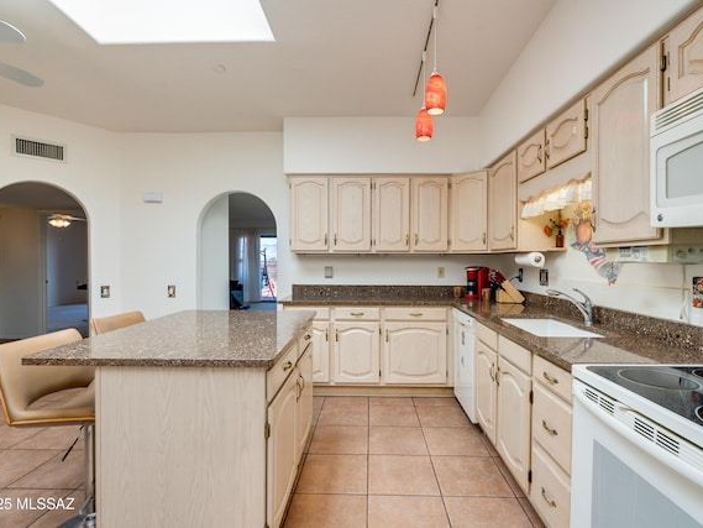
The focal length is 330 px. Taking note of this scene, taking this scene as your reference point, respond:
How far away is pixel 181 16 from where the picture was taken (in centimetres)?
221

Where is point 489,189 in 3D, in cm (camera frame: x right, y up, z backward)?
(126, 68, -298)

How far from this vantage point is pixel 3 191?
449cm

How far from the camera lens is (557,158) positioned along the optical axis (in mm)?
1882

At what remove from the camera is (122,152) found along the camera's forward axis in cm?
380

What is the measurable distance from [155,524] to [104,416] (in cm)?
46

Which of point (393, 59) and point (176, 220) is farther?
point (176, 220)

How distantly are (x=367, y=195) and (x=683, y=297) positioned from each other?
7.96 ft

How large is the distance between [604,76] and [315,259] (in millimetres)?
2754

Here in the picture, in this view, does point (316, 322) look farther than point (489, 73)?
Yes

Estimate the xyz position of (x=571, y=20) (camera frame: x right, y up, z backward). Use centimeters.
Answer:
(116, 128, -170)

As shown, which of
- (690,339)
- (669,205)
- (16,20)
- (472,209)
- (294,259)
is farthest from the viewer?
(294,259)

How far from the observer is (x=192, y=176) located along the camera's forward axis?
378 centimetres

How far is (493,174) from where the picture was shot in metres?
2.91

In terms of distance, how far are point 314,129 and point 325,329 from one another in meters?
1.96

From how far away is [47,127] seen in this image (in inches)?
133

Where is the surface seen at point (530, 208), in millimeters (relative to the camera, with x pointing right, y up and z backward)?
(1266, 392, -2297)

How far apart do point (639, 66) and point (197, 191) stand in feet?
12.5

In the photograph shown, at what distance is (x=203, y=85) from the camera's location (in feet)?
9.09

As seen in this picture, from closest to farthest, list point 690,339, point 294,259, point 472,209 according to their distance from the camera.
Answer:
1. point 690,339
2. point 472,209
3. point 294,259

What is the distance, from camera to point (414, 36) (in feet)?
6.88

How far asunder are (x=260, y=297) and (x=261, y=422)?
28.1ft

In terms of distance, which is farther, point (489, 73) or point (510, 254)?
point (510, 254)
